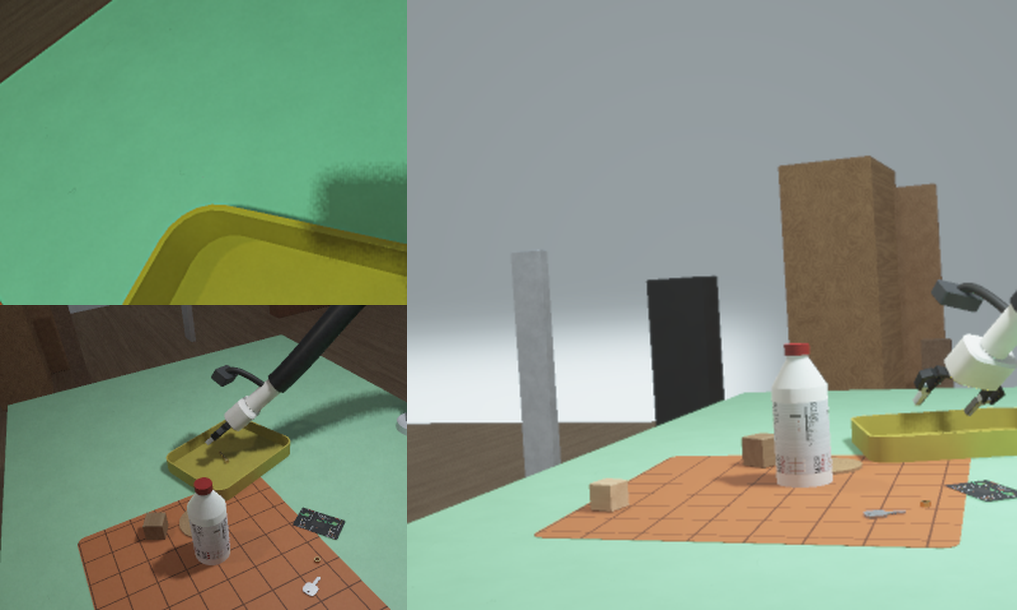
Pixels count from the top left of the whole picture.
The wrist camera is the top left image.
* **far object the spot at (392, 159) vs the spot at (41, 123):** the spot at (41, 123)
* **camera-to-spot at (30, 39) distance:** 241 centimeters
* **how much farther the spot at (15, 217) is than the spot at (268, 174):** 9 centimeters
* **distance from the spot at (268, 174) to the spot at (15, 217):** 21 centimeters
* **real distance the spot at (30, 39) to the spot at (180, 66):** 224 centimeters
* **d(the spot at (392, 159), the spot at (216, 20)):** 26 centimeters
